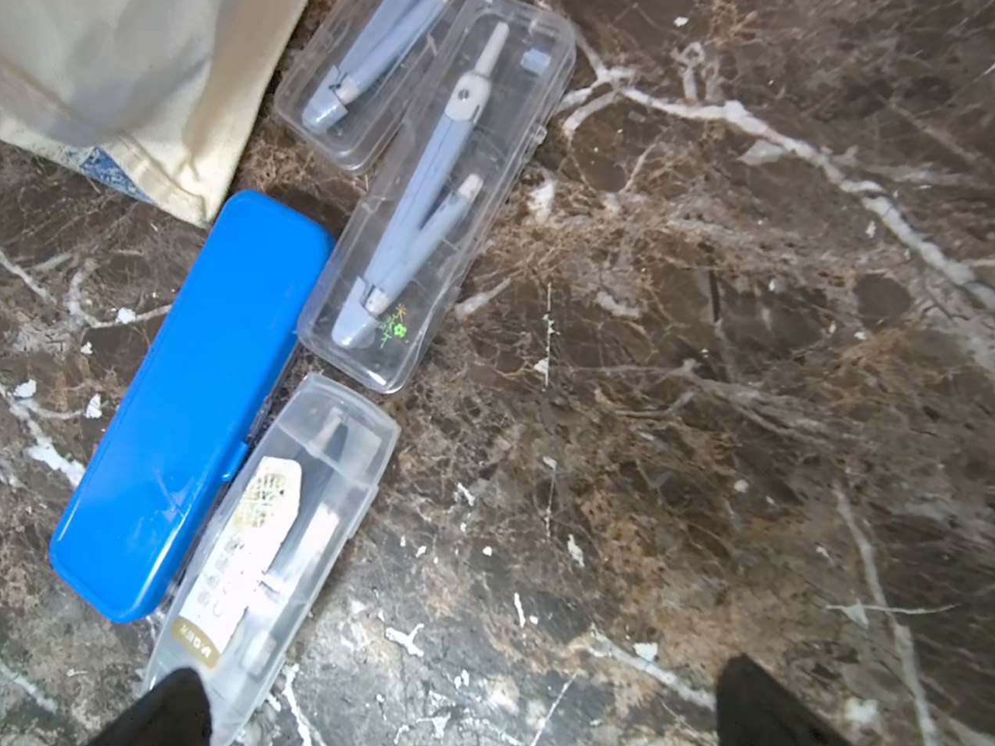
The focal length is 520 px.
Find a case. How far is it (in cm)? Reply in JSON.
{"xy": [469, 137], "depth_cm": 19.0}
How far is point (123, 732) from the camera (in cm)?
7.7
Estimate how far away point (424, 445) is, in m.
0.19
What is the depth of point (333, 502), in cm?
17.9
